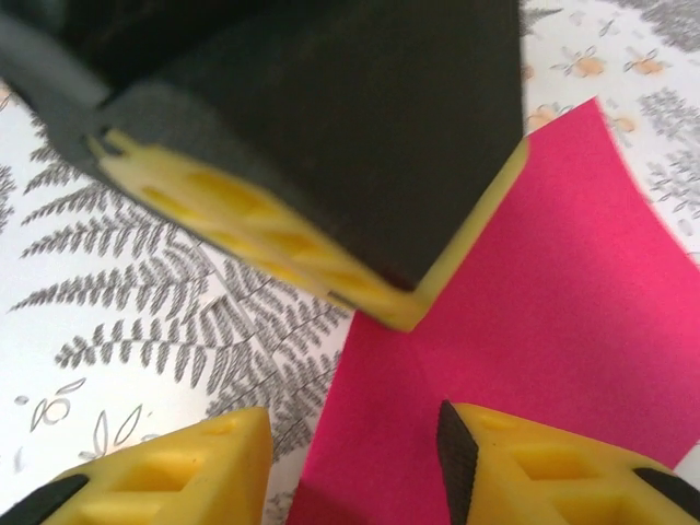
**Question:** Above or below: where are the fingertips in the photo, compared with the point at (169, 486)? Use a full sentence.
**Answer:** The fingertips appear above the point at (169, 486) in the photo.

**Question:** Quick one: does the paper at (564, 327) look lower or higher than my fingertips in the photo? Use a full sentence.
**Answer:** In the photo, the paper at (564, 327) appears higher than the fingertips.

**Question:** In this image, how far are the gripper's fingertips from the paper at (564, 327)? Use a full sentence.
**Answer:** The paper at (564, 327) sits 0.082 m from the gripper's fingertips.

